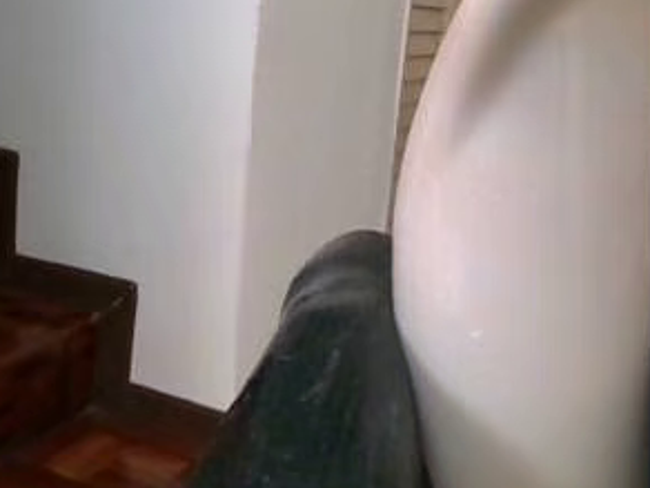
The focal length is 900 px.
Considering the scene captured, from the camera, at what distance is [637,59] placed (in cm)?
6.2

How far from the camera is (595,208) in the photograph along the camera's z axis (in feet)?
0.20

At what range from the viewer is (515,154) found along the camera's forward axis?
62 mm

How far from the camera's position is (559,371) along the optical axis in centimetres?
6.4

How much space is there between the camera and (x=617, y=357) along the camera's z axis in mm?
65

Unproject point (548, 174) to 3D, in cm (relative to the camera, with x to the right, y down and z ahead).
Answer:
(1.6, -0.5, 6.2)

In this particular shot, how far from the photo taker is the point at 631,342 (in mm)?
65

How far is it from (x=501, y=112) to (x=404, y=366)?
20 mm

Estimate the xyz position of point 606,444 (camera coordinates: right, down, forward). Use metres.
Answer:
(0.022, 0.015, 0.067)

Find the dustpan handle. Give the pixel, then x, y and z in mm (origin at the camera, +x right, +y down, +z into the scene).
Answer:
(539, 413), at (16, 13, 65)

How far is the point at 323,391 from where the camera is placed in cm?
6.1

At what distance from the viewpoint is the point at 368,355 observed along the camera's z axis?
0.07 m
